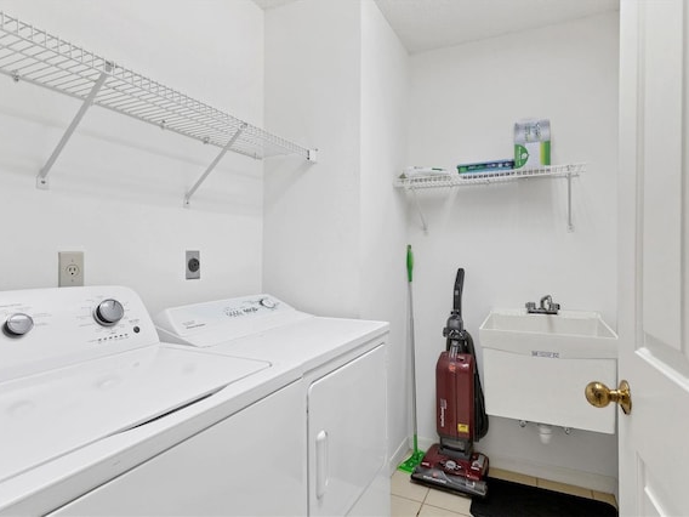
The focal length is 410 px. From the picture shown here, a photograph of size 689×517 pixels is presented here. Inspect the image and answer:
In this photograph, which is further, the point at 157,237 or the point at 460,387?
the point at 460,387

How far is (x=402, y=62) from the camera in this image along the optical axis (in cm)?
264

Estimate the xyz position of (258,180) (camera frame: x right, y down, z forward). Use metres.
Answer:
(-0.47, -0.43, 2.25)

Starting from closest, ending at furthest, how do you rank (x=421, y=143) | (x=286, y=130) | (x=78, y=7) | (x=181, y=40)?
1. (x=78, y=7)
2. (x=181, y=40)
3. (x=286, y=130)
4. (x=421, y=143)

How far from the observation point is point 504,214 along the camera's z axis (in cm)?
251

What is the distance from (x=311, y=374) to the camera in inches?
47.4

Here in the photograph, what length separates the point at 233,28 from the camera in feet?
6.78

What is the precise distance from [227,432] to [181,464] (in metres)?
0.12

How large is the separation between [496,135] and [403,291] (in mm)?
1153

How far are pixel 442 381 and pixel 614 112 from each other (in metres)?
1.82

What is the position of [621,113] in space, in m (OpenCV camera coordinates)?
(0.61, -0.32, 0.88)

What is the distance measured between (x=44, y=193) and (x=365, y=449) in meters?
1.40

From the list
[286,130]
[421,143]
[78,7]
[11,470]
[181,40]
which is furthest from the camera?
[421,143]

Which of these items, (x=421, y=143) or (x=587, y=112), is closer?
(x=587, y=112)

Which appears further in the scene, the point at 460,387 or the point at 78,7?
the point at 460,387

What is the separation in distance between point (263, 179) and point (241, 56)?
631 mm

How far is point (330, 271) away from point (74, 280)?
43.9 inches

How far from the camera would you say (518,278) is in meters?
2.48

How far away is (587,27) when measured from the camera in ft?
7.61

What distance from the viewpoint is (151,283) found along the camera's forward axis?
1.62 meters

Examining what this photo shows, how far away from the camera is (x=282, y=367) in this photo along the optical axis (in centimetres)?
111

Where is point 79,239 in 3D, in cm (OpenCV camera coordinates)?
(-88, -6, 138)

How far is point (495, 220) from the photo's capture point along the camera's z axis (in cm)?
253
